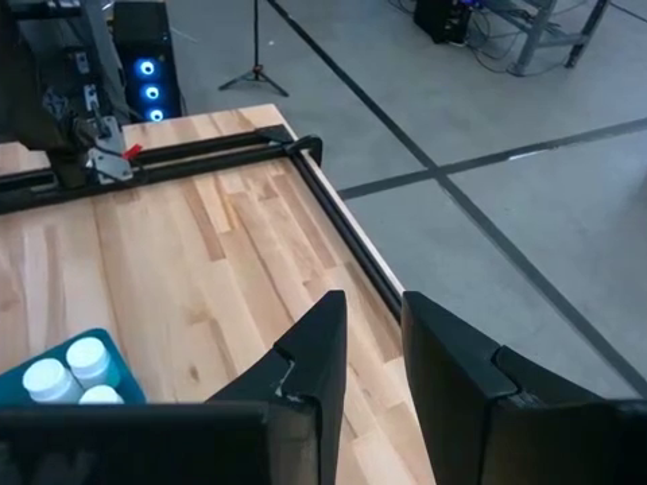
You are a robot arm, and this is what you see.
Estimate the real-world distance between the spot at pixel (x=624, y=239) and the spot at pixel (x=570, y=24). No need to be exact. Say it as you would aloud. -> two hundred thirty-five centimetres
Which has the larger distance to the camera, the spot at pixel (x=461, y=104) or the spot at pixel (x=570, y=24)? -> the spot at pixel (x=570, y=24)
Range to the spot at pixel (x=624, y=239)? No need to be exact. Say it as you would aloud. -> two hundred eleven centimetres
Which is nearer in depth, the spot at pixel (x=185, y=197) or the spot at pixel (x=438, y=151)? -> the spot at pixel (x=185, y=197)
please estimate depth for the spot at pixel (x=527, y=150)
No need to be exact. Say it as you would aloud. -> two hundred fifty-seven centimetres
Depth estimate for the spot at pixel (x=112, y=57), please. No need to be exact. Say it as you would aloud. -> one hundred eighty-nine centimetres
